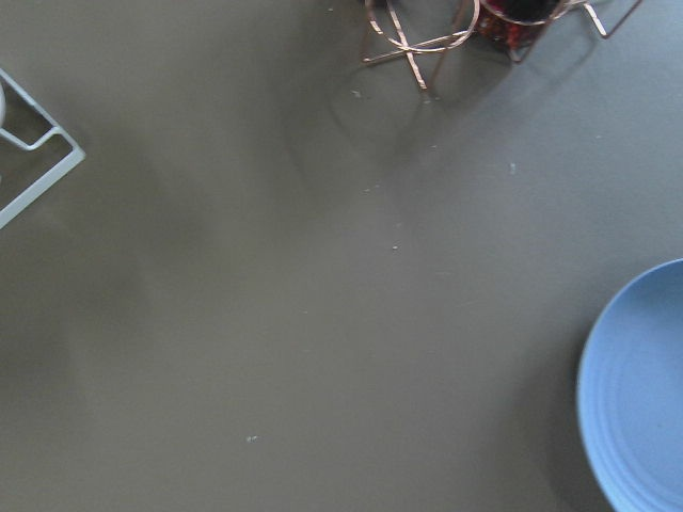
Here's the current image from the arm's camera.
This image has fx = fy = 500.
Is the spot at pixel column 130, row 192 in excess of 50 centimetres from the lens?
no
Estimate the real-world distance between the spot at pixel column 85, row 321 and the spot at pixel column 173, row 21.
roughly 26.1 centimetres
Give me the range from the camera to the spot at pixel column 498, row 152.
roughly 41.7 centimetres
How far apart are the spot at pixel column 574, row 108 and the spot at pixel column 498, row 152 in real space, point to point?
roughly 8.2 centimetres
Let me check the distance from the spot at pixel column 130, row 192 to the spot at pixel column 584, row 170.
roughly 37.2 centimetres
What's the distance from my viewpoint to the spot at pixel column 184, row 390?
roughly 36.0 centimetres
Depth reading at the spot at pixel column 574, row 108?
roughly 43.0 centimetres
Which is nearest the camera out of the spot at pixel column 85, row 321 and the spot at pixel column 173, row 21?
the spot at pixel column 85, row 321
